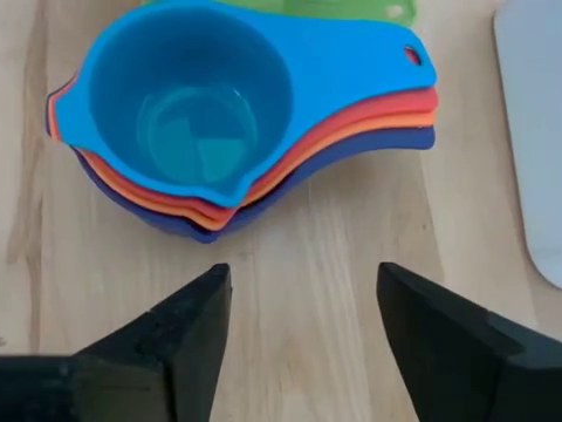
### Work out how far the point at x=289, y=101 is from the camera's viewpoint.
The point at x=289, y=101 sits about 12.8 centimeters away.

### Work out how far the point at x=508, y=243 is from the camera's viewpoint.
The point at x=508, y=243 sits about 19.5 centimeters away.

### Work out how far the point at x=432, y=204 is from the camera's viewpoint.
The point at x=432, y=204 sits about 19.3 centimeters away.

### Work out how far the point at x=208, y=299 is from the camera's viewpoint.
The point at x=208, y=299 sits about 8.0 centimeters away.

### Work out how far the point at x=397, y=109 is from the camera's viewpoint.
The point at x=397, y=109 sits about 14.4 centimeters away.

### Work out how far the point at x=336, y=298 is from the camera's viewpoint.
The point at x=336, y=298 sits about 17.3 centimeters away.

